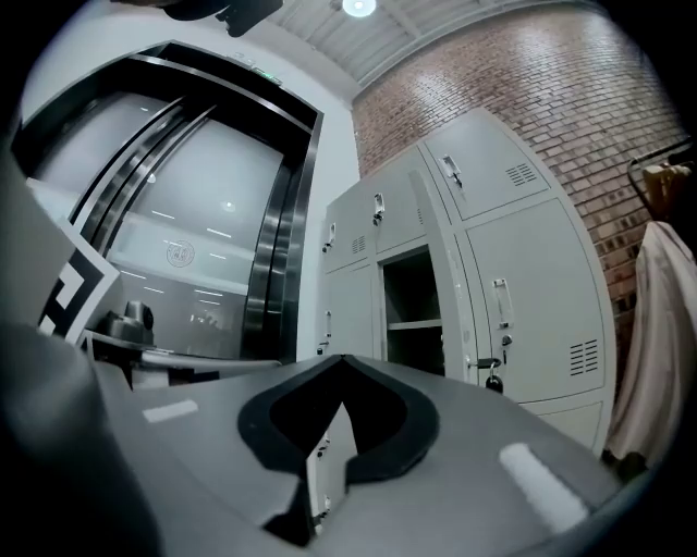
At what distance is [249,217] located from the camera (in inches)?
32.57

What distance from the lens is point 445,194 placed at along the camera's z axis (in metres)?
0.424

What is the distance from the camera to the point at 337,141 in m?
1.389

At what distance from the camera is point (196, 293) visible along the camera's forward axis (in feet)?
1.847

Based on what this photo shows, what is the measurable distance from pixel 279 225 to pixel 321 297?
528 millimetres

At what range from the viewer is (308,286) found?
73.8 cm

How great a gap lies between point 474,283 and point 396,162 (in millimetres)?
576

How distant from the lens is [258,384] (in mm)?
61

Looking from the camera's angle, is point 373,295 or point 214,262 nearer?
point 373,295

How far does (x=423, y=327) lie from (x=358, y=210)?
1.783 feet

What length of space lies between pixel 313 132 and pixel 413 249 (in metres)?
1.377

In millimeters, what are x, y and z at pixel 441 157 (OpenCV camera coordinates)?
(325, -411, 452)

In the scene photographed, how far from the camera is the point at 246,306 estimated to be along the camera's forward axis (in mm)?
702

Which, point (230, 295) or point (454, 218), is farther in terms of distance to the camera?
point (230, 295)

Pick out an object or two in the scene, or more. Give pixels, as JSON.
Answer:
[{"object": "door", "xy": [447, 295]}]

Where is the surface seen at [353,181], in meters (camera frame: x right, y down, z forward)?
(0.048, -0.843, 1.347)

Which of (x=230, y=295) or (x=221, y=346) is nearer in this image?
(x=221, y=346)

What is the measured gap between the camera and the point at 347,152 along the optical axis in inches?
57.79
